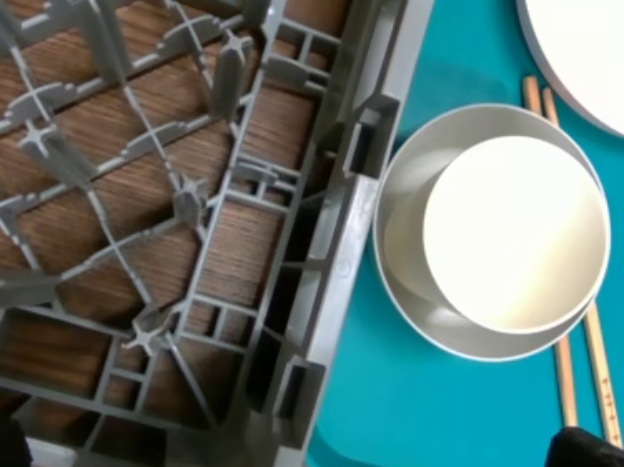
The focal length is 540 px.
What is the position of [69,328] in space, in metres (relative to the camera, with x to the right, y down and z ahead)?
(-0.116, 0.045, 0.252)

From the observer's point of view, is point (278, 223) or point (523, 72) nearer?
point (278, 223)

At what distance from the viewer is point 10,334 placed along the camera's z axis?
245mm

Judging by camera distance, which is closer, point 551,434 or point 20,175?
point 20,175

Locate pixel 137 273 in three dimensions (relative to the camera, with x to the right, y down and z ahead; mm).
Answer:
(-85, 19, 257)

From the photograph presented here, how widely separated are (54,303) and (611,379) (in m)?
0.305

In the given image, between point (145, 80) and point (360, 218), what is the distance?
0.491 ft

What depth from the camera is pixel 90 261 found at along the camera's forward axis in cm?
24.2

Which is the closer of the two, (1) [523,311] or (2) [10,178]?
(1) [523,311]

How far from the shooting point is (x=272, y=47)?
0.867 ft

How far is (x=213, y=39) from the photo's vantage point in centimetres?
26.9

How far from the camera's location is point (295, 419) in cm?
18.8

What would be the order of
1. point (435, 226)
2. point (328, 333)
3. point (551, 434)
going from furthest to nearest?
point (551, 434), point (435, 226), point (328, 333)

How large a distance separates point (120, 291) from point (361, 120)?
141 millimetres

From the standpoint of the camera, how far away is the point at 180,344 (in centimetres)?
25.6

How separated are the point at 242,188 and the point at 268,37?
7.4 cm

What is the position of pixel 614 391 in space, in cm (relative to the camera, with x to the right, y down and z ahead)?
(17.6, 9.2, 31.6)

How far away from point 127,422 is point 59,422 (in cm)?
2.9

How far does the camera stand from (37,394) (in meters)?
0.234

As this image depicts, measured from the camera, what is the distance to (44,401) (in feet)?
0.770

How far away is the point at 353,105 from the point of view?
215 millimetres

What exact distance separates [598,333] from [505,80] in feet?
0.500

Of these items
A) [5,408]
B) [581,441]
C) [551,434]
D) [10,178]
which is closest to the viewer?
[581,441]
